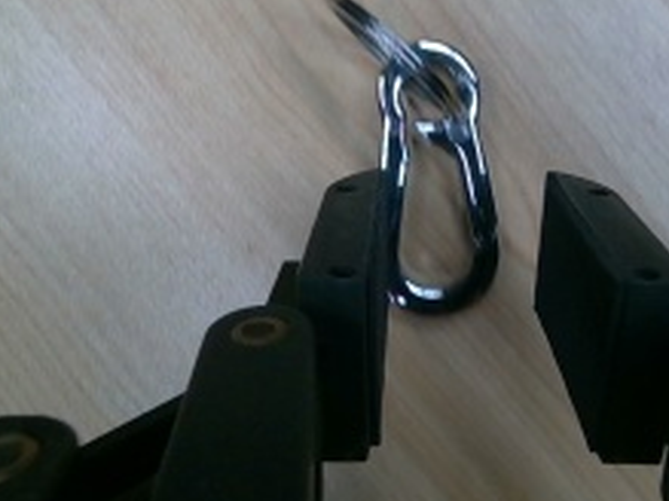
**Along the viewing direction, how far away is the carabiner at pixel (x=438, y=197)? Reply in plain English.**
The depth is 0.122 m.

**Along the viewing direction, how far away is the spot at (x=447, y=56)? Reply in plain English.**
The depth is 0.119 m.

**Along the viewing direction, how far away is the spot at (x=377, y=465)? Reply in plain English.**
The depth is 0.126 m.

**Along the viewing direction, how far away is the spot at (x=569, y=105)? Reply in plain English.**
The depth is 0.118 m.

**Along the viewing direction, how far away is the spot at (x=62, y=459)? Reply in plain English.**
The depth is 0.061 m.

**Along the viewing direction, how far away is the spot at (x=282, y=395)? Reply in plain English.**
The depth is 0.063 m.

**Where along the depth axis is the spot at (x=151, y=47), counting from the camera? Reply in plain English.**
0.126 m.

